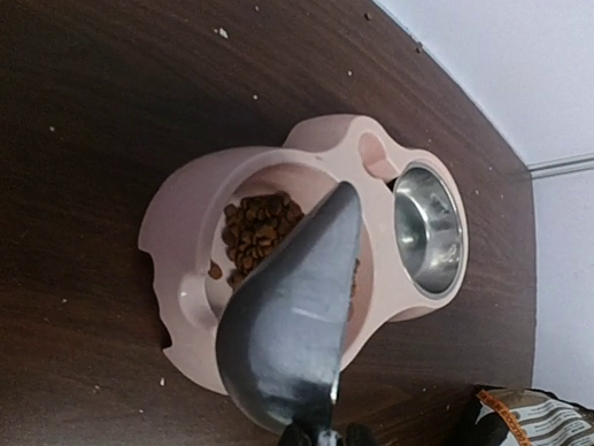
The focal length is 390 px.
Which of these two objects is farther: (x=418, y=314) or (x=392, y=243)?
(x=418, y=314)

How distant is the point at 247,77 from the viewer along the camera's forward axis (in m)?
0.270

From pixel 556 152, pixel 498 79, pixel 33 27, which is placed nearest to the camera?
pixel 33 27

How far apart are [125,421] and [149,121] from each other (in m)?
0.173

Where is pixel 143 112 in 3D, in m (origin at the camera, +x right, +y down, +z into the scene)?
(-0.093, -0.067, 0.215)

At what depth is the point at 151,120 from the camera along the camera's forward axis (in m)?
0.218

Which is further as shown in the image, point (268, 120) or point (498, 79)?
point (498, 79)

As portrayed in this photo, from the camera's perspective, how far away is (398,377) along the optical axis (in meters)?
0.338

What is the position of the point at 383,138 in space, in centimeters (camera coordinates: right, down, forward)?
(6.4, -6.4, 28.1)

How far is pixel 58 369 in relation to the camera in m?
0.163

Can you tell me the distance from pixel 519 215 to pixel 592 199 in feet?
0.769

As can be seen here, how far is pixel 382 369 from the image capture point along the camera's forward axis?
1.067 ft

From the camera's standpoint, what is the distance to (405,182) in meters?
0.333

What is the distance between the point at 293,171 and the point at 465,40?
0.410 metres

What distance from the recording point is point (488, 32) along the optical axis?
1.467ft

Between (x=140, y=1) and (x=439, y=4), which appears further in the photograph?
(x=439, y=4)

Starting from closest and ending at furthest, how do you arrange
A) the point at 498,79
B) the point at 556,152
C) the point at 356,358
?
the point at 356,358, the point at 498,79, the point at 556,152

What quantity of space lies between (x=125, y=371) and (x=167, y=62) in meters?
0.189

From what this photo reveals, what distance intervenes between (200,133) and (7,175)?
0.121 meters

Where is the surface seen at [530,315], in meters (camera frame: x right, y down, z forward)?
(0.447, 0.175, 0.635)

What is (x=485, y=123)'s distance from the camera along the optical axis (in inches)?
22.99

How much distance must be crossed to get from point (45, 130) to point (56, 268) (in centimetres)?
7.3

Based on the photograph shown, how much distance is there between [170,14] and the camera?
0.233 meters
